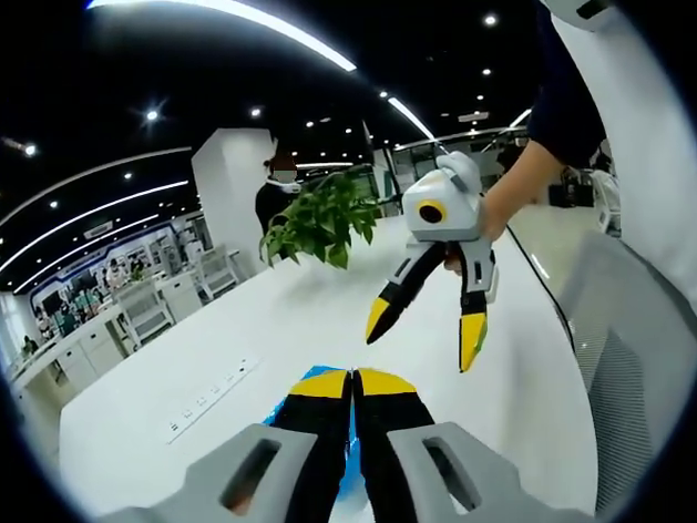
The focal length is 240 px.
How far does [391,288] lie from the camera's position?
9.62 inches

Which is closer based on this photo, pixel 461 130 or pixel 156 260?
pixel 156 260

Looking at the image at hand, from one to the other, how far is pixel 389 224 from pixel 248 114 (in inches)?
118.77

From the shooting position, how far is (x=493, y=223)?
229 mm

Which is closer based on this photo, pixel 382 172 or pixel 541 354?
pixel 541 354

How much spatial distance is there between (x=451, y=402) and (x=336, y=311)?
371 millimetres

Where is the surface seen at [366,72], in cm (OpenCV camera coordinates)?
(25.9, -285.1, 267.3)

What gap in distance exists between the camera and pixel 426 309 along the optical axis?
1.518ft

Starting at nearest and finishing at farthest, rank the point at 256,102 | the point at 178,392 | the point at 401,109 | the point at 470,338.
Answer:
the point at 470,338, the point at 178,392, the point at 256,102, the point at 401,109

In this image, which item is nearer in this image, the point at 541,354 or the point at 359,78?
the point at 541,354

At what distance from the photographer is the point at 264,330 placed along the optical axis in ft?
1.813

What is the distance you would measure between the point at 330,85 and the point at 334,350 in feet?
12.363

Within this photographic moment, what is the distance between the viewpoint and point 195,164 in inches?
118.78

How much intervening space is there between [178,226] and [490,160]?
7.799m

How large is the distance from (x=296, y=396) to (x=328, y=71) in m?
3.613

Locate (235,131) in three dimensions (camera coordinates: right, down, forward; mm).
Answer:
(-1696, -1955, 2819)

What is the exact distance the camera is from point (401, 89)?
332.8 centimetres

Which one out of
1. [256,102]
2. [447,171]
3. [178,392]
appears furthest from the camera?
[256,102]

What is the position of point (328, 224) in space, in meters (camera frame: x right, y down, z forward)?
(-0.052, -0.097, 0.606)

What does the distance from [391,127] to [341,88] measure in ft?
7.117

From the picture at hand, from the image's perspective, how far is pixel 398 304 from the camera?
9.46 inches

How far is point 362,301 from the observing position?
57.8cm

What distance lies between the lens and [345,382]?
0.099 meters
